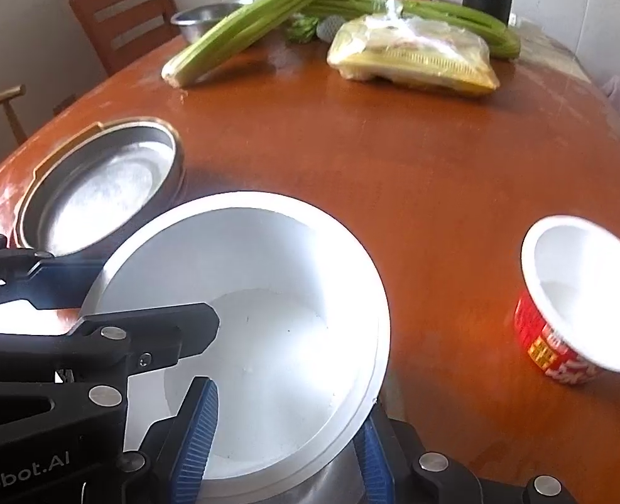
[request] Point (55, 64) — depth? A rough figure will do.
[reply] 100 centimetres from the camera.
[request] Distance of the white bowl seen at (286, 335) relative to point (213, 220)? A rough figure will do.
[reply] That's roughly 5 centimetres.
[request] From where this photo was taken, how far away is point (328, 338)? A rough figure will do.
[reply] I'd estimate 15 centimetres.
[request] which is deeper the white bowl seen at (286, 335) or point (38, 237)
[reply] Farther: point (38, 237)
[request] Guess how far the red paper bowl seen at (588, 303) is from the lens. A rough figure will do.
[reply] Maybe 22 centimetres.
